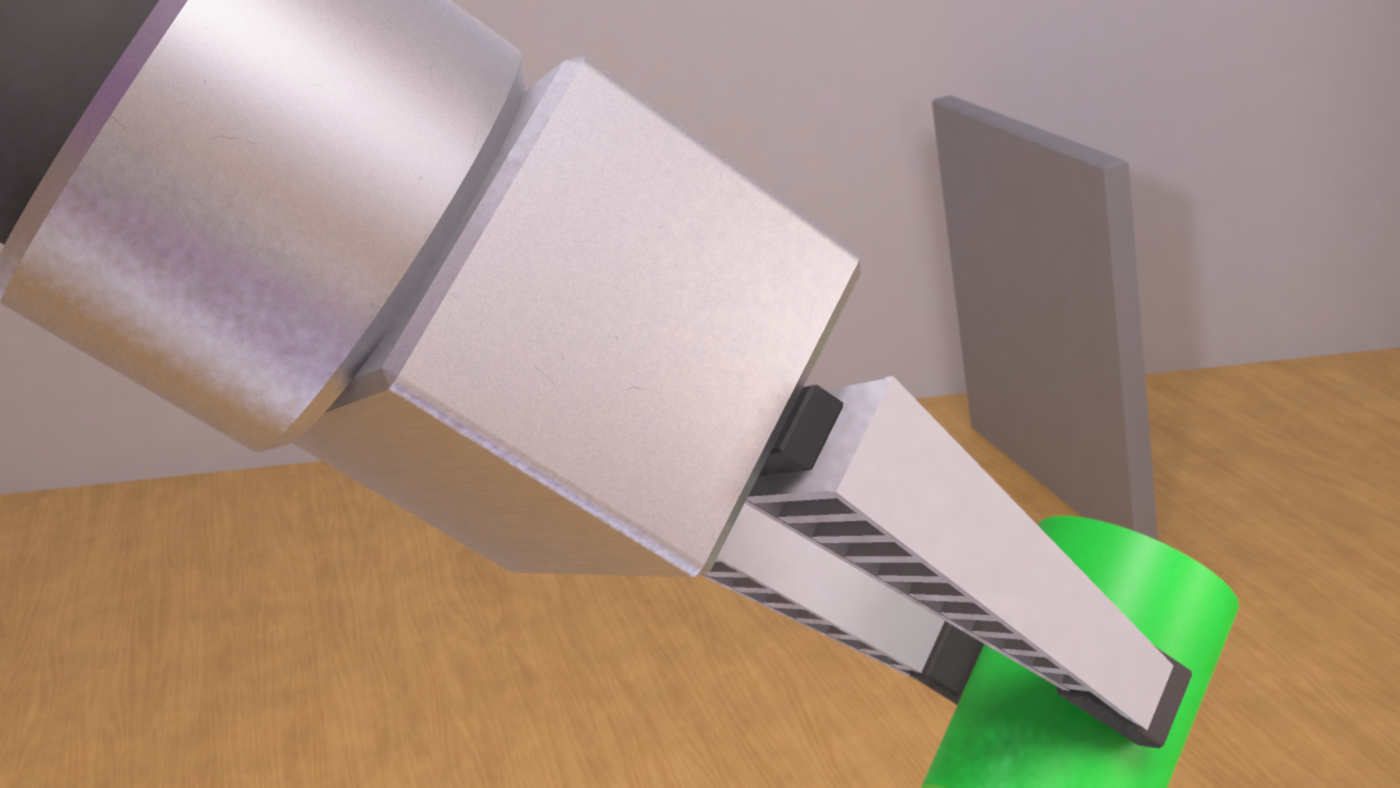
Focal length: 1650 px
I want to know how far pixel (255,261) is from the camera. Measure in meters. ~0.217 m
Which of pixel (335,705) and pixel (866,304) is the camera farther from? pixel (866,304)
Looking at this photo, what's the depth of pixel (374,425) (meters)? ~0.239 m
